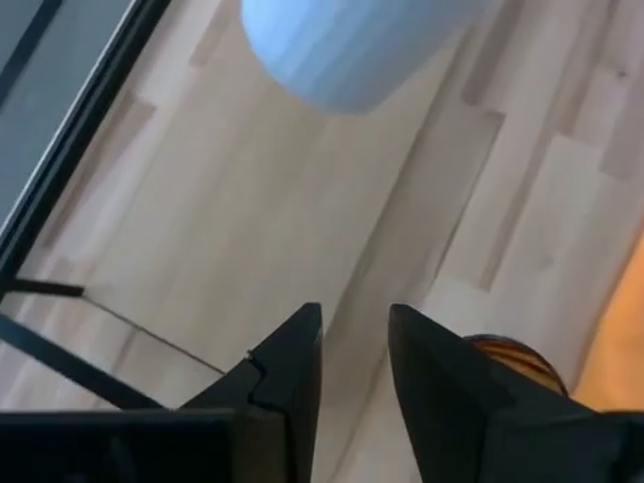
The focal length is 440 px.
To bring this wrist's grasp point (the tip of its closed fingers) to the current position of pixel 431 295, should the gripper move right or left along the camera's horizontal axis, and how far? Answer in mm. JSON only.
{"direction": "right", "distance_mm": 84}

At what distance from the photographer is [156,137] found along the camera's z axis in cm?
42.5

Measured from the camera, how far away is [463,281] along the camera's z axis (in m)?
0.37

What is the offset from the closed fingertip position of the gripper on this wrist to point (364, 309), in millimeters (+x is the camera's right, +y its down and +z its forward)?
(27, 38, 262)

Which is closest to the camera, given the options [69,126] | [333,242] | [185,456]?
[185,456]

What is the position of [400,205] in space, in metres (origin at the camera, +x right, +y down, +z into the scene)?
(0.069, -0.031, 0.385)

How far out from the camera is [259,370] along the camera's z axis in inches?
2.73

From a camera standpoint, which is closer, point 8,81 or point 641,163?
point 641,163

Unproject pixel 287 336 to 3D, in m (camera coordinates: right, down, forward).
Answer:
(-0.007, 0.019, 0.085)

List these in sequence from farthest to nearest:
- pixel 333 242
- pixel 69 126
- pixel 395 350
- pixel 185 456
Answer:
pixel 69 126
pixel 333 242
pixel 395 350
pixel 185 456

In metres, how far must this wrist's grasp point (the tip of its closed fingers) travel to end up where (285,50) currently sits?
0.12

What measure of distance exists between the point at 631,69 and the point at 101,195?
1.650ft

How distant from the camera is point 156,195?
36.5 cm

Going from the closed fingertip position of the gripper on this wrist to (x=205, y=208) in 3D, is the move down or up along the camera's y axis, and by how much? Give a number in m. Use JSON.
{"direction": "up", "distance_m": 0.047}

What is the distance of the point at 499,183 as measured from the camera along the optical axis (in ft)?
1.24

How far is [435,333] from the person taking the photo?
86mm

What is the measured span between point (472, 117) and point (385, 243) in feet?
0.46

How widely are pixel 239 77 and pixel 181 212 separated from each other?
129 mm

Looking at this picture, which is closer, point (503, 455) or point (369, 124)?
point (503, 455)

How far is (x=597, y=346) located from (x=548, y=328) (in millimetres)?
36

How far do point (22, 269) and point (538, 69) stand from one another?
0.52 m

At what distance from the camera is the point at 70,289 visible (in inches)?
13.33

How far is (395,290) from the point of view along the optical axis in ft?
1.22

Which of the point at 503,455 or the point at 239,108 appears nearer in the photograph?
the point at 503,455

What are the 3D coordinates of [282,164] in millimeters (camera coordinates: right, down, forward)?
(-32, -63, 357)

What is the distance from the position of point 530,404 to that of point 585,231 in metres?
0.36

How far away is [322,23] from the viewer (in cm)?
15.8
